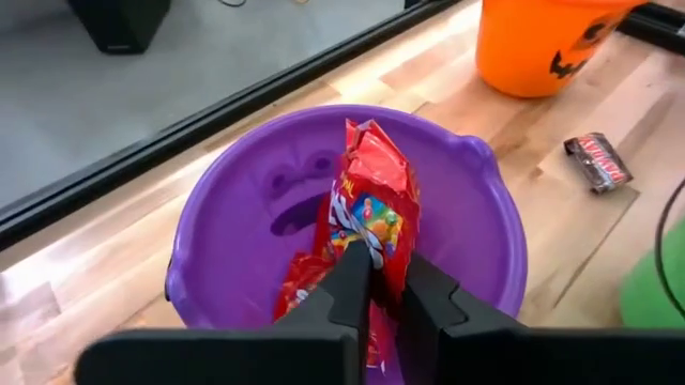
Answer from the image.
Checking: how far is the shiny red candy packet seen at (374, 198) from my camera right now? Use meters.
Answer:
0.095 m or so.
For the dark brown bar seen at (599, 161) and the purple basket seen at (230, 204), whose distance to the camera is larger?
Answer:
The dark brown bar is more distant.
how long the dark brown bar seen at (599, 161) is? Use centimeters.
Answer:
It's 6.2 cm long.
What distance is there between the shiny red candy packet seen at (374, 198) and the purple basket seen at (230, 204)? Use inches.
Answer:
Somewhere around 5.1 in.
